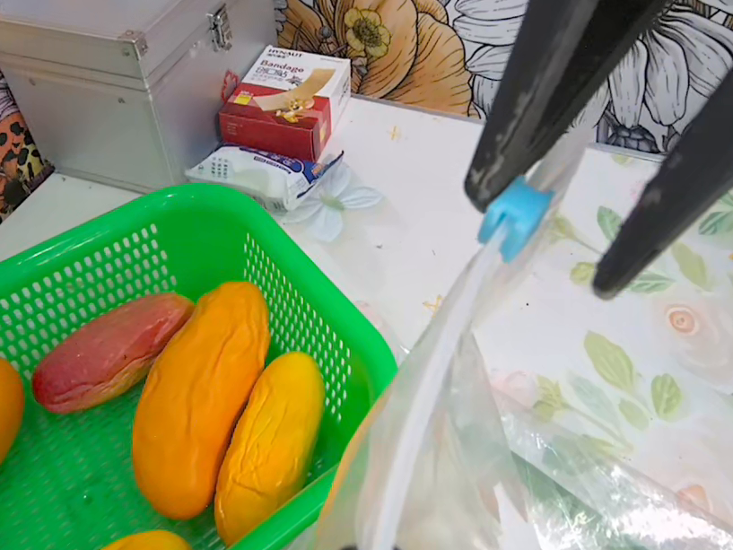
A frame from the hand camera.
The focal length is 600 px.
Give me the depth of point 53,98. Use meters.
0.554 meters
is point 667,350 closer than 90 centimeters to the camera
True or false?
true
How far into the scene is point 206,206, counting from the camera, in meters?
0.467 meters
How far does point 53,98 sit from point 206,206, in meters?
0.213 meters
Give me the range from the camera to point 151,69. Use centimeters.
51.2 centimeters
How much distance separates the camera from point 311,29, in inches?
29.7 inches
